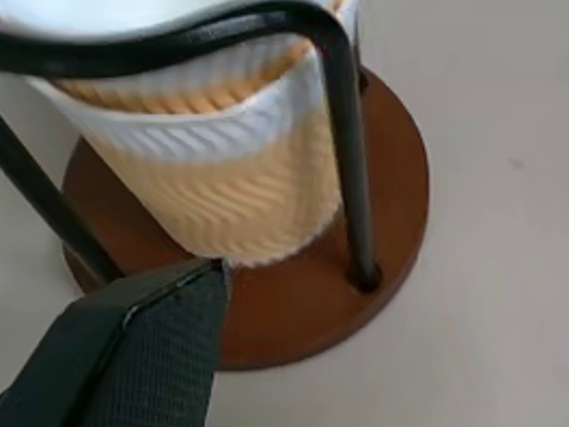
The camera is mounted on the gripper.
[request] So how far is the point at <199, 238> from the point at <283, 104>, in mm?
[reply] 58 millimeters.
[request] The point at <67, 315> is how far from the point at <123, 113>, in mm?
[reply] 71 millimeters.
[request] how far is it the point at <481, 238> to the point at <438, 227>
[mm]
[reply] 12 millimeters.
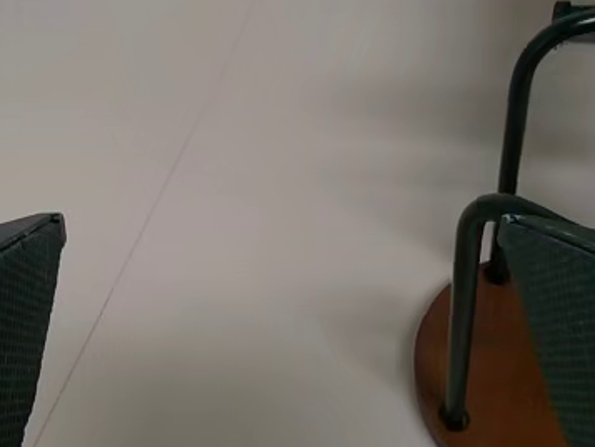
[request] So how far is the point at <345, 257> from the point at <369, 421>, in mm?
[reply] 72 millimeters.
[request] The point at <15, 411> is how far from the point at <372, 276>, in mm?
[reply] 212 millimeters.
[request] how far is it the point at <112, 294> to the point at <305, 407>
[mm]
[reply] 105 millimeters.
